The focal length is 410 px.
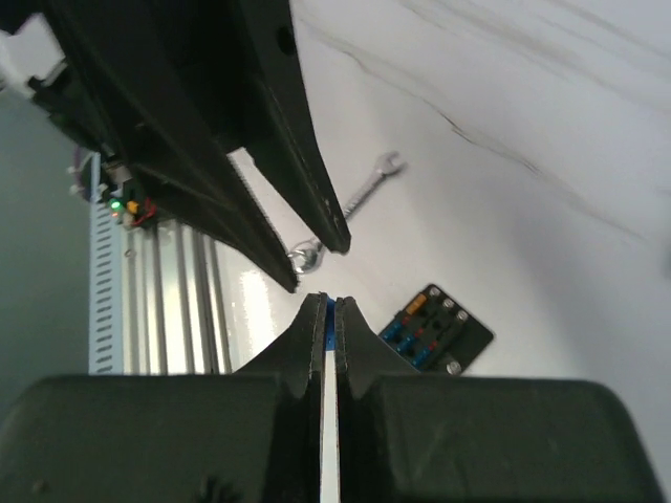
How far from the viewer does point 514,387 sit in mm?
33

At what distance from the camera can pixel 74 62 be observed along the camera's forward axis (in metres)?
0.130

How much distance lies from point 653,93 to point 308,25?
396 millimetres

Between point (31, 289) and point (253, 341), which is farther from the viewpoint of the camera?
point (31, 289)

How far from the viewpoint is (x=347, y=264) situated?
0.396 metres

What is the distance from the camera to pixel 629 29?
412 millimetres

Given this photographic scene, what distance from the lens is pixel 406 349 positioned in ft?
1.088

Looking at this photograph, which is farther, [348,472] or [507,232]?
[507,232]

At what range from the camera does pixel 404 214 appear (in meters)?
0.400

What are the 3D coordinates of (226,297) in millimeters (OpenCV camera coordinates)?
(-113, 43, 417)

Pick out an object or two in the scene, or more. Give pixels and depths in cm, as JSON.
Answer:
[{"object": "wrench", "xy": [369, 187], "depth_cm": 41.8}]

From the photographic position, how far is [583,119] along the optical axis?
390mm

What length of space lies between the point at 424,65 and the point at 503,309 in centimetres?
28.8

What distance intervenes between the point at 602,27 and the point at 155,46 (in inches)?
18.77

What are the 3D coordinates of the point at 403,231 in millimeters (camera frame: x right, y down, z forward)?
(62, -22, 394)

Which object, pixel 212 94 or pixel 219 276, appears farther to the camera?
pixel 219 276

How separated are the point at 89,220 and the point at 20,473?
1.822 feet

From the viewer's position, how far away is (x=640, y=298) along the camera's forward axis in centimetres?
32.3
